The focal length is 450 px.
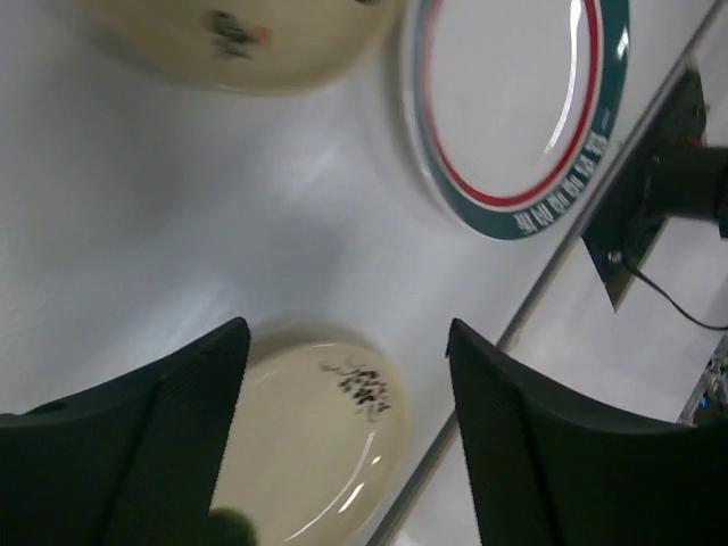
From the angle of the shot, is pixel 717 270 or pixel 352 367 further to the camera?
pixel 717 270

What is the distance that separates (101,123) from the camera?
16.1 centimetres

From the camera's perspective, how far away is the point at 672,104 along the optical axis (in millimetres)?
389

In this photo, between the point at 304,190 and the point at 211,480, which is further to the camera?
the point at 304,190

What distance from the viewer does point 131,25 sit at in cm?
14.8

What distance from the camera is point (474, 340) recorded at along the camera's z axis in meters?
0.121

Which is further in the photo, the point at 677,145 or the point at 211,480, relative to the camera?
the point at 677,145

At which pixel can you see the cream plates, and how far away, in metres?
[240,39], 0.176 metres

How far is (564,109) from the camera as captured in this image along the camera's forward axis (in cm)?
31.2

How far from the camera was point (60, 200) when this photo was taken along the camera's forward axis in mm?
160

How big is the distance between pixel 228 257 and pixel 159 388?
12.1cm

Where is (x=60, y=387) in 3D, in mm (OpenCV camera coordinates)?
(-121, 44, 176)

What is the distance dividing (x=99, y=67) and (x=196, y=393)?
4.96 inches

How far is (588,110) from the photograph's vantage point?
0.314 metres

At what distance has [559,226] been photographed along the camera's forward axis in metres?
0.354

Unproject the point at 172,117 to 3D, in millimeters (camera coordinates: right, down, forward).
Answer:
(-75, -62, 173)

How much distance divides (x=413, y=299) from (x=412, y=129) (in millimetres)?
104

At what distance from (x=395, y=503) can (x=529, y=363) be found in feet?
0.508
